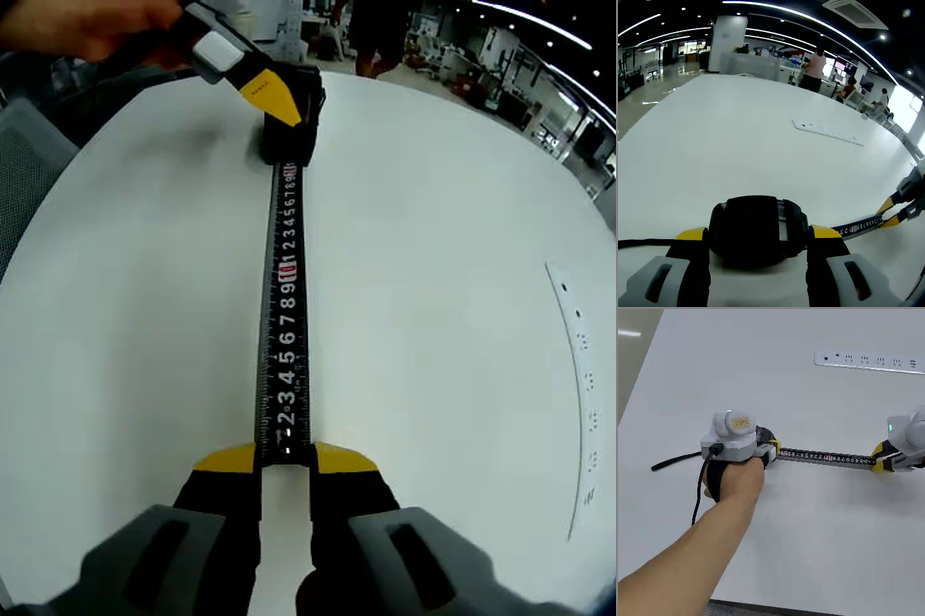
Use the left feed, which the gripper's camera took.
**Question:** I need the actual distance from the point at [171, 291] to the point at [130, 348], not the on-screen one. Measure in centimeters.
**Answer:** Somewhere around 4.4 centimeters.

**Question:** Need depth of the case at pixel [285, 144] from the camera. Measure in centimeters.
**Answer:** I'd estimate 19.0 centimeters.

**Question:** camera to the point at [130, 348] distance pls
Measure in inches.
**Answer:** It's roughly 5.3 inches from the lens.

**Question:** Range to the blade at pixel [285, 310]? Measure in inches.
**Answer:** Maybe 5.4 inches.

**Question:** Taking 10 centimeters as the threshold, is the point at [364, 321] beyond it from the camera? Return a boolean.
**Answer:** true

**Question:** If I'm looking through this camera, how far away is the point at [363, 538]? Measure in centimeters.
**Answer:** Depth: 4.7 centimeters.

